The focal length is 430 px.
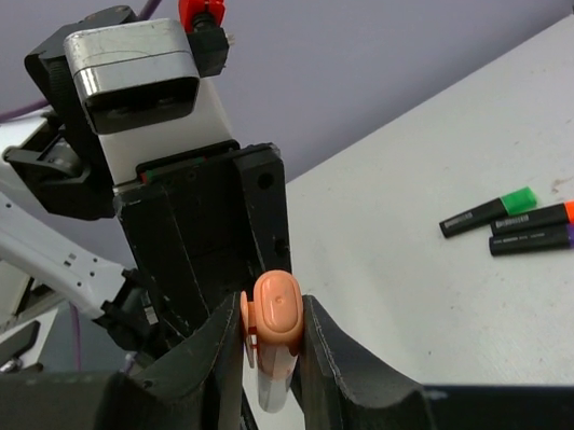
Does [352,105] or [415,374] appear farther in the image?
[352,105]

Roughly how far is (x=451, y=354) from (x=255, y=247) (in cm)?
29.7

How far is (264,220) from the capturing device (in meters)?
0.20

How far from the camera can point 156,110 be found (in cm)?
16.0

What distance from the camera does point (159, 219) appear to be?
177 millimetres

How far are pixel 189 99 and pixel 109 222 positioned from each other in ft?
2.38

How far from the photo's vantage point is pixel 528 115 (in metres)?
0.59

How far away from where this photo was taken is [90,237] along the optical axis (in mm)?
828

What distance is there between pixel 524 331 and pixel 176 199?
1.175ft

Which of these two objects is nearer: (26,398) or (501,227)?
(26,398)

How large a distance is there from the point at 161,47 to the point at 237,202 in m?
0.08

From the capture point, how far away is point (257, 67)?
0.69m

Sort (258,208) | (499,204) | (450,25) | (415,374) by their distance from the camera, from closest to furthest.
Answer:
(258,208)
(415,374)
(499,204)
(450,25)

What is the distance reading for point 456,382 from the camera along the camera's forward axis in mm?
392

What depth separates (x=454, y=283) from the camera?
465 mm

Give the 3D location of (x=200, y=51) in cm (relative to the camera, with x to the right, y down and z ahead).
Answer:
(-3.2, -6.0, 15.8)

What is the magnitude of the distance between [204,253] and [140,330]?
34.3 cm

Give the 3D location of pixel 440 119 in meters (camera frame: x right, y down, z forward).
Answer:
(0.242, -0.151, 0.680)

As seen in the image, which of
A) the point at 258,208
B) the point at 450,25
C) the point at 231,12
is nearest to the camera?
the point at 258,208

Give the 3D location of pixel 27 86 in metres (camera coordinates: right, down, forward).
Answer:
(-0.393, -0.195, 0.635)

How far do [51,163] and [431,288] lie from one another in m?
0.39

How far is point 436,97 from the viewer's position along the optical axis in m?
0.72

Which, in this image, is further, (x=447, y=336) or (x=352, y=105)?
(x=352, y=105)
